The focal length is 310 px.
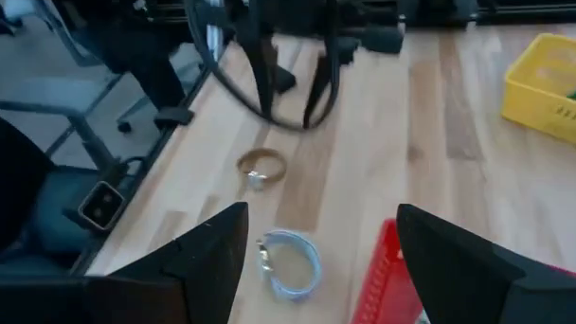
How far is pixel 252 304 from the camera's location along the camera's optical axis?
0.916ft

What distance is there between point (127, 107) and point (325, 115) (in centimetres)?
176.6

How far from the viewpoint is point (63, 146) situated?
169.7cm

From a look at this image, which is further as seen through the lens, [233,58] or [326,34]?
[233,58]

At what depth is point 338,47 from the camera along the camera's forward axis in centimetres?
26.3

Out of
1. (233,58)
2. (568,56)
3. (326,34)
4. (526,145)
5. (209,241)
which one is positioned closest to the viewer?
(209,241)

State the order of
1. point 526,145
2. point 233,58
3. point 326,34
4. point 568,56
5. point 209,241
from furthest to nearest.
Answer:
point 233,58 → point 568,56 → point 526,145 → point 326,34 → point 209,241

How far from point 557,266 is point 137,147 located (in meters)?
1.679

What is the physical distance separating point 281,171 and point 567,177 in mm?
299

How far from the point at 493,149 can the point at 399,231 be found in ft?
1.016

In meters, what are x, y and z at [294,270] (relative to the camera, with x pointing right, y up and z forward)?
(0.006, -0.103, 0.292)

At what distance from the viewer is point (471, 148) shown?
34.7 cm

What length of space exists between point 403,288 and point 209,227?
0.777 ft

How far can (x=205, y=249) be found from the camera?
0.071 m

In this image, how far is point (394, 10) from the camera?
0.520m

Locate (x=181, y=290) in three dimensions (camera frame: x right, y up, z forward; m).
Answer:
(-0.020, -0.024, 0.059)

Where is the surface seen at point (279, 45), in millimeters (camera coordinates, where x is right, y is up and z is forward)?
(-14, 206, 548)

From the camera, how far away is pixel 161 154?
41.9cm

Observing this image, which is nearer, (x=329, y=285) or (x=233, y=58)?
(x=329, y=285)

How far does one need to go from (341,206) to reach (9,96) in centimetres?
80.0

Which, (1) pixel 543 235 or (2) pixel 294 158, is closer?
(1) pixel 543 235

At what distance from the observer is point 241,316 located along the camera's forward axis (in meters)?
0.274

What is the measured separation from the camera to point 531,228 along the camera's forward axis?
0.917 feet
